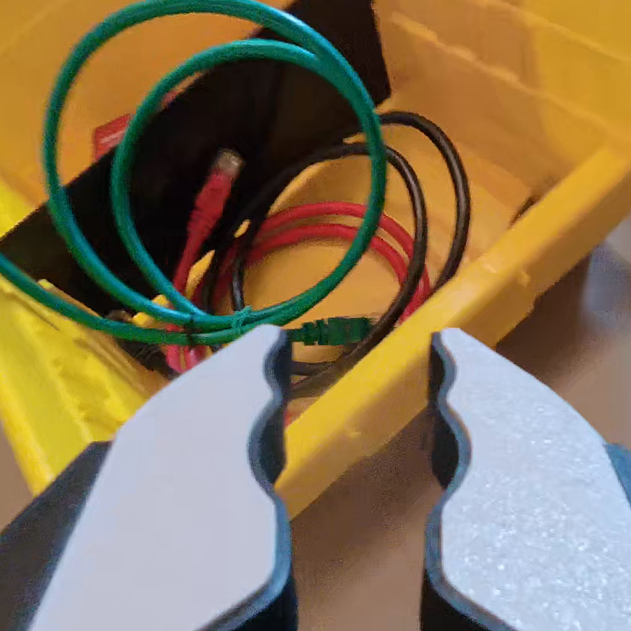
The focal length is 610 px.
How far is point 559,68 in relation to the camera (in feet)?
0.702

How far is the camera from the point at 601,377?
0.715ft

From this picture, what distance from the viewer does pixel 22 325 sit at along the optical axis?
225 mm

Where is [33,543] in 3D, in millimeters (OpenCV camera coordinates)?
(-35, 29, 77)

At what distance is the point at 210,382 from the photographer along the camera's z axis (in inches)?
4.25

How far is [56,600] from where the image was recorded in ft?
0.226

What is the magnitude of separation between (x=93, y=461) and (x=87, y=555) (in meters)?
0.018

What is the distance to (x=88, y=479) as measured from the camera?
8.7 centimetres

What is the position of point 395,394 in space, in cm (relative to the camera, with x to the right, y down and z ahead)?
(2.7, 2.7, 19.5)

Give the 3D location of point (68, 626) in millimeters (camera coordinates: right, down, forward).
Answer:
(-27, 35, 66)

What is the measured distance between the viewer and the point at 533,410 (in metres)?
0.097

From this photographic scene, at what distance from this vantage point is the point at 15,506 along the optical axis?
293 mm

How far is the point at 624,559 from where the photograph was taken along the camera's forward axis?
70mm
